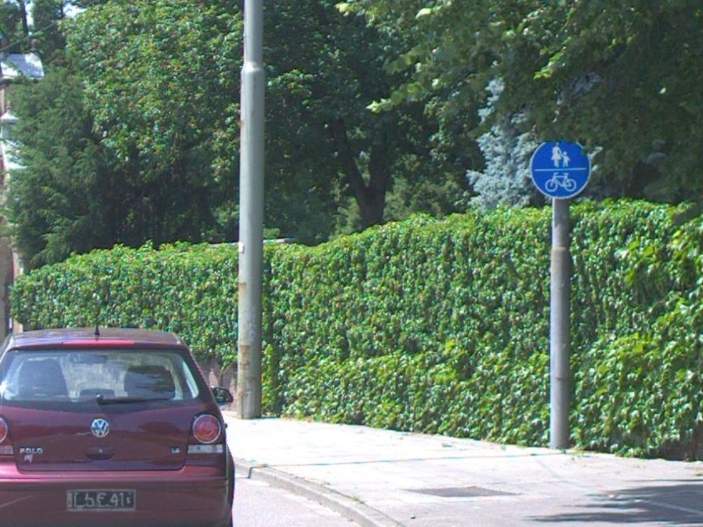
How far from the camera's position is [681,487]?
77.3 feet

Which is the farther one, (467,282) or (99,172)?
(99,172)

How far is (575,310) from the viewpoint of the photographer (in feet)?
96.0

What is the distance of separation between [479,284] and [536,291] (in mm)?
1869

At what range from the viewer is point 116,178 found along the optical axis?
172 feet

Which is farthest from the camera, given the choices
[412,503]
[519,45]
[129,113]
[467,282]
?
[129,113]

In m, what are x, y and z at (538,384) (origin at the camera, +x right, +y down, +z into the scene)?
(1.95, 1.26, 30.13)

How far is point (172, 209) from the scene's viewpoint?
5454cm

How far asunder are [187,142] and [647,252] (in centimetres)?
2319

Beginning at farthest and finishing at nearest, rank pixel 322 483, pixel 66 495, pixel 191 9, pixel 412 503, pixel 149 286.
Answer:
pixel 191 9 > pixel 149 286 > pixel 322 483 > pixel 412 503 > pixel 66 495

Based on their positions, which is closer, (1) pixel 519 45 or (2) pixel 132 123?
(1) pixel 519 45

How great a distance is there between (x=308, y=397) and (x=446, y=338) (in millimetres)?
6079

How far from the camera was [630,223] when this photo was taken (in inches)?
1086

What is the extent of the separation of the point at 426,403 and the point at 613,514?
41.7 ft

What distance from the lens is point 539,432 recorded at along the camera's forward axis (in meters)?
30.2

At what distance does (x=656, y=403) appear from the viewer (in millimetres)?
27033

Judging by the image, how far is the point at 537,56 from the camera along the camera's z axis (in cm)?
2021

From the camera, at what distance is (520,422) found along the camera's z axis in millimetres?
30727

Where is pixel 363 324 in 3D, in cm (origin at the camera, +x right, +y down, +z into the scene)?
(16, 75, 3605)

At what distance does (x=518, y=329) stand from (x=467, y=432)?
2.19 m

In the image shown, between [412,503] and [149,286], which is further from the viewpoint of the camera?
[149,286]

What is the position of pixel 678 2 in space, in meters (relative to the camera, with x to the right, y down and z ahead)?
(2.19, -1.73, 19.52)

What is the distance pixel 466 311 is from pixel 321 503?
341 inches
